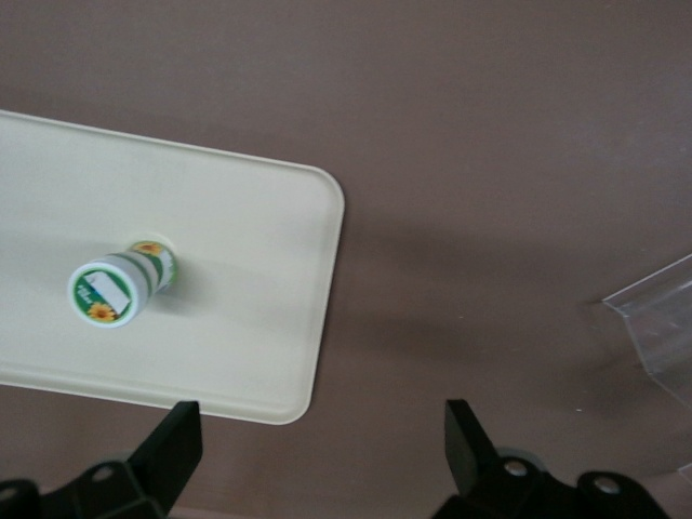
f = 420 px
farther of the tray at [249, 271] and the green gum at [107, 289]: tray
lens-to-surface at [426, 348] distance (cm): 42.8
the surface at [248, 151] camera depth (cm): 37.4
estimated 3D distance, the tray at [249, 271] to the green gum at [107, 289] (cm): 12.4
